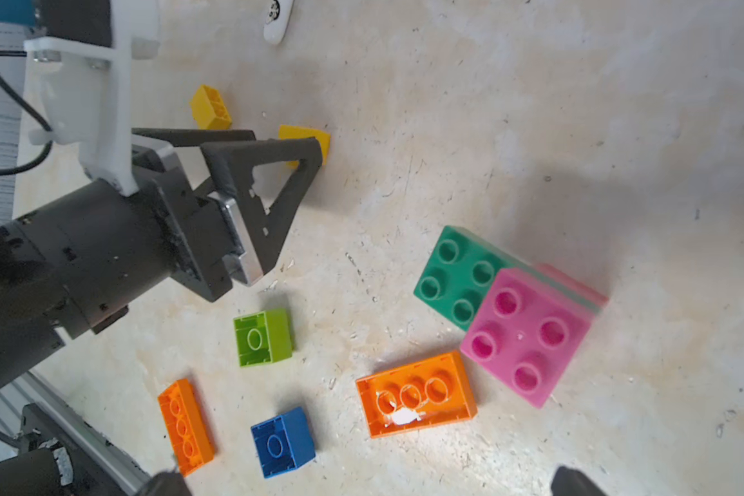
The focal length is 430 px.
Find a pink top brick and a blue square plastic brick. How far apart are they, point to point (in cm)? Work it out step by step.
Pink top brick: at (527, 332), depth ≈ 15.8 cm
Blue square plastic brick: at (282, 437), depth ≈ 27.9 cm
Difference in the image plane ≈ 14.4 cm
Depth difference = 27.9 − 15.8 = 12.1 cm
Total distance = √(difference in the image plane² + depth difference²) = √(14.4² + 12.1²) = 18.8 cm
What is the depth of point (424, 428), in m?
0.252
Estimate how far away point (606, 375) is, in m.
0.215
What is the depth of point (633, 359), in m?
0.210
